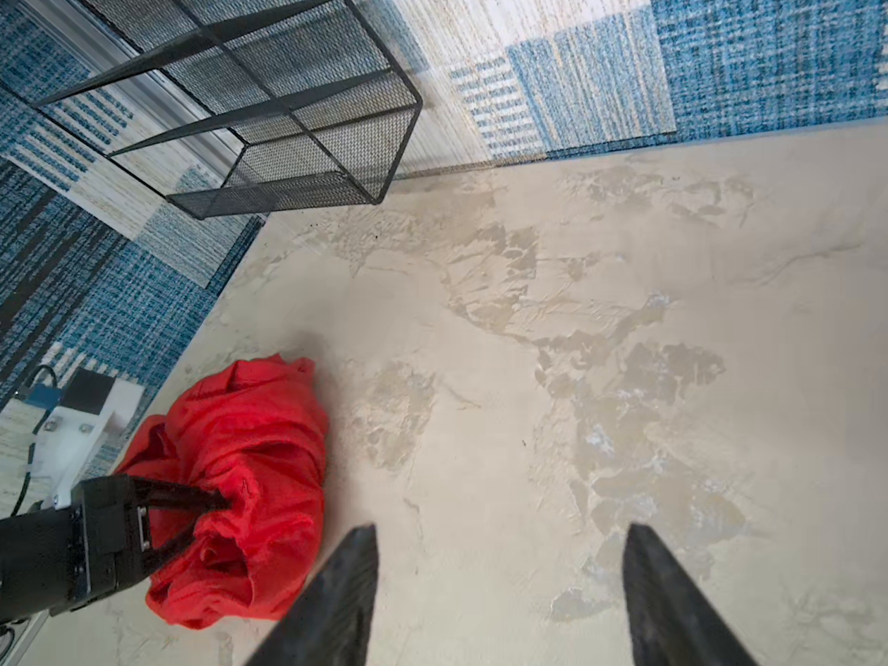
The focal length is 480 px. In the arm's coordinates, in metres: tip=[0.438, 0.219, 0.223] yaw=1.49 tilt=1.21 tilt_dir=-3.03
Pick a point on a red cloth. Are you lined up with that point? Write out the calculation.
Red cloth: at (236, 441)
Going straight down, the gripper lands at: (683, 648)
Gap right in the image ≈ -0.294 m
Gap up in the image ≈ 0.132 m
Image right, in the arm's axes = (cos(yaw), sin(yaw)) = (cos(1.49), sin(1.49)) = (0.081, 0.997)
Image up, in the arm's axes = (-sin(yaw), cos(yaw)) = (-0.997, 0.081)
Move = gap right × image right + gap up × image up = -0.294 × (0.081, 0.997) + 0.132 × (-0.997, 0.081) = (-0.155, -0.282) m
New position = tip + move = (0.438, 0.219) + (-0.155, -0.282) = (0.283, -0.063) m
Distance to move = √((-0.155)² + (-0.282)²) = 0.322 m
Lined up (within 0.02 m)? 0.322 ≥ 0.02, so no
